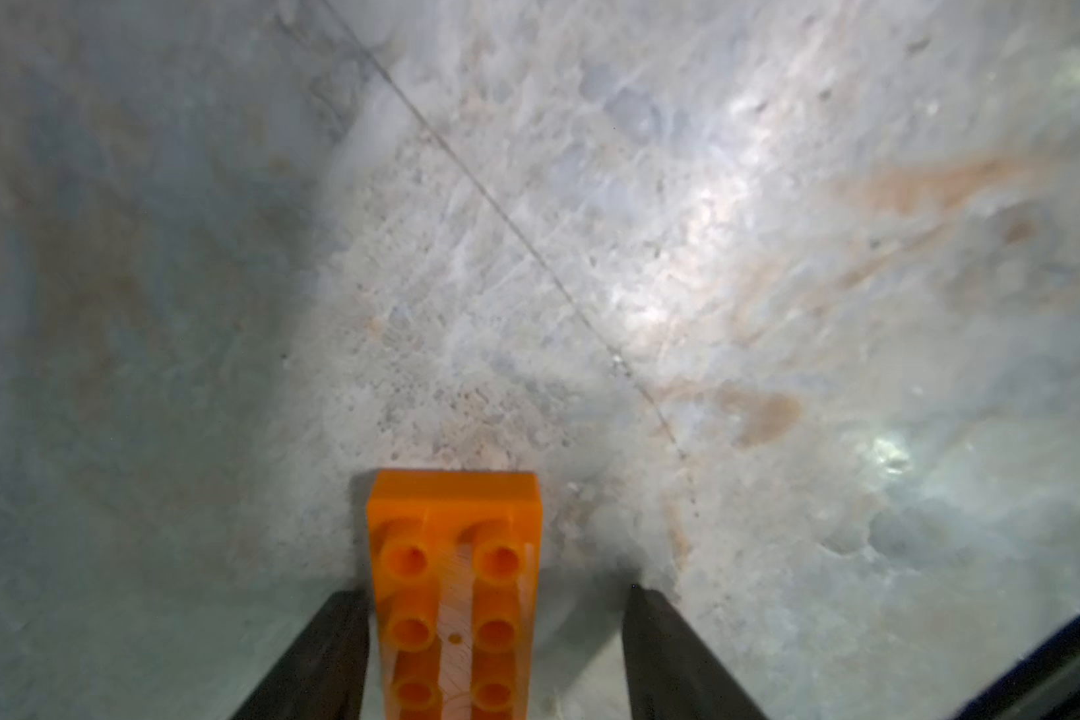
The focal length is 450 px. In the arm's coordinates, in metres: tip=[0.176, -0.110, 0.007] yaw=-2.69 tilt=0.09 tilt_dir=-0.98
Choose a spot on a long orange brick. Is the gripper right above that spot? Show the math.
Long orange brick: at (454, 608)
Spot straight below the gripper: (493, 610)
Error right in the image ≈ -0.007 m
Error up in the image ≈ 0.010 m
Image right, in the arm's axes = (cos(yaw), sin(yaw)) = (cos(-2.69), sin(-2.69)) = (-0.900, -0.436)
Image up, in the arm's axes = (-sin(yaw), cos(yaw)) = (0.436, -0.900)
Move = error right × image right + error up × image up = -0.007 × (-0.900, -0.436) + 0.010 × (0.436, -0.900) = (0.011, -0.006) m
New position = tip + move = (0.176, -0.110) + (0.011, -0.006) = (0.187, -0.116) m
Length of the move = √(0.011² + (-0.006)²) = 0.013 m
Lined up (within 0.02 m)? 0.013 < 0.02, so yes
